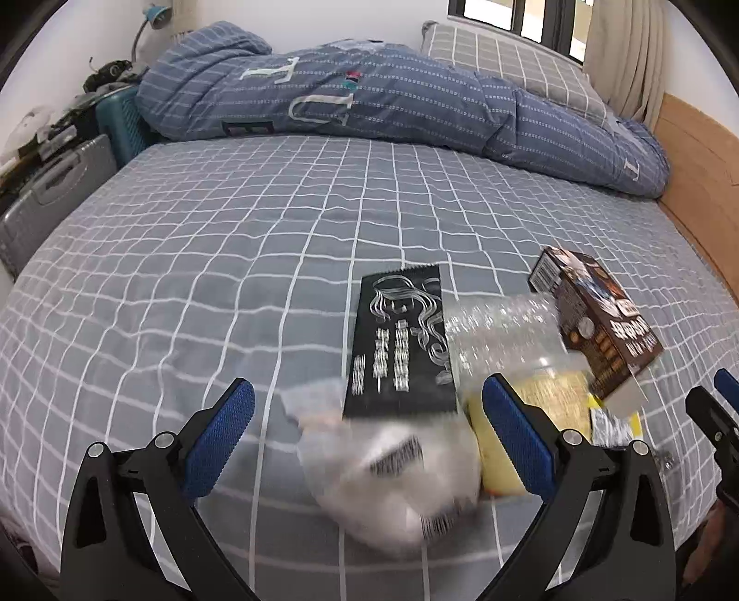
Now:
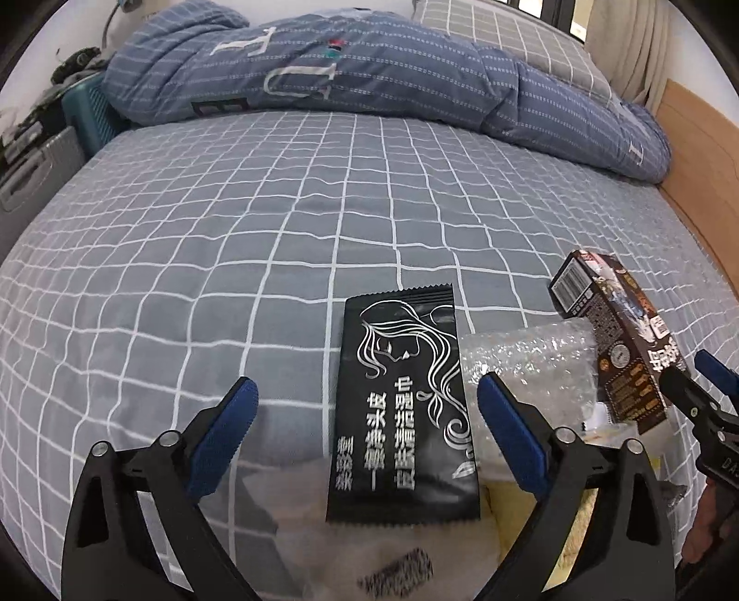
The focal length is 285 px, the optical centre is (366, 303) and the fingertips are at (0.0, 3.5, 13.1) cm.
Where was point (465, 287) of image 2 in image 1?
[455, 277]
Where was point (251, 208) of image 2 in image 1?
[284, 216]
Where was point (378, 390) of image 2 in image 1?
[383, 327]
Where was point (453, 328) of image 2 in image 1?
[438, 293]
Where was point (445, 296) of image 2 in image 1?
[434, 272]
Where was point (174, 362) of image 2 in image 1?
[223, 324]
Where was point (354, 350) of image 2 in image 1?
[368, 305]
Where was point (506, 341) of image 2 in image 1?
[480, 304]
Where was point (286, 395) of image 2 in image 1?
[315, 341]
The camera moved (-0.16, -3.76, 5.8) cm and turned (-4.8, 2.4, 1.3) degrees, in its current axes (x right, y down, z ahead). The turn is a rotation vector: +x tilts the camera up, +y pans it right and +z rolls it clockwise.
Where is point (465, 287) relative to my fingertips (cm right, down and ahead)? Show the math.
Match in image 1: (455, 277)
Lens distortion: small
Without the rotation = (455, 277) rotated by (4.8, -2.4, -1.3) degrees = (442, 251)
Disparity in y = 251 - 287 = -36 px
Pixels from centre = 251 - 303 = -52 px
Depth = (focal length * move down - pixels from centre * move ahead) / disparity = (285 * (-3.76) - (-52) * 5.8) / (-36) = (-1071.6 - (-301.6)) / (-36) = -770 / (-36) = 21.4 cm
Right of the camera ~ 7.7 cm
Down from the camera ~ -1.3 cm
From the fingertips = (right, down, depth) - fingertips = (7.7, -1.3, 21.4) - (0.0, 3.5, 13.1) = (7.7, -4.8, 8.3) cm
If I closed now, would that point be between the fingertips? no
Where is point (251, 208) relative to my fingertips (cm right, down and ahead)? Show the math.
Match in image 1: (284, 216)
Lens distortion: too large to triangulate
Estimated depth ~ 26.1 cm
Right of the camera ~ -11.8 cm
Down from the camera ~ -9.7 cm
From the fingertips = (right, down, depth) - fingertips = (-11.8, -9.7, 26.1) - (0.0, 3.5, 13.1) = (-11.8, -13.2, 13.0) cm
If I closed now, would that point be between the fingertips? no
